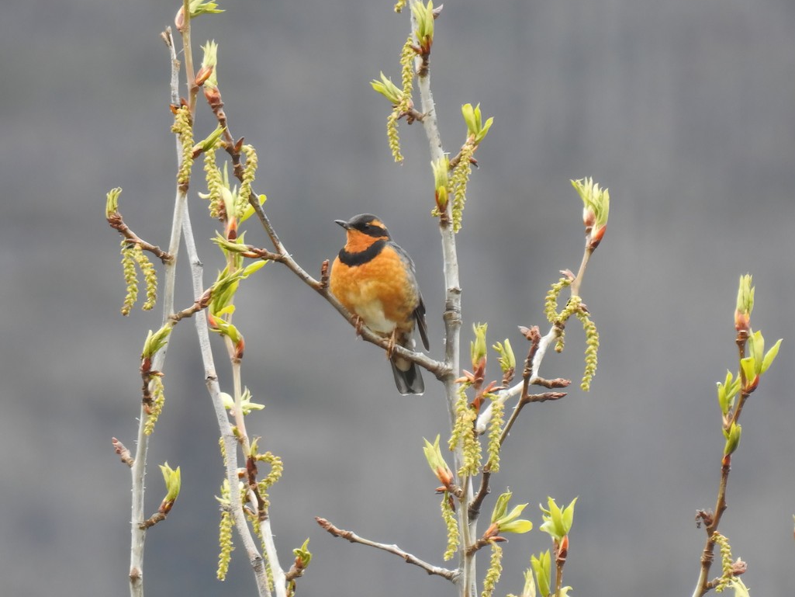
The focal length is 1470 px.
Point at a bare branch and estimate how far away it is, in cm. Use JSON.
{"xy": [389, 549], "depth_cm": 160.8}
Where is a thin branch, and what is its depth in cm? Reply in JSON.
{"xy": [511, 421], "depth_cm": 149.8}
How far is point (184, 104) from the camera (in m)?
1.51
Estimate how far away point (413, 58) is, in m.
1.62
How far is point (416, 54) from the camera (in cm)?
162.6
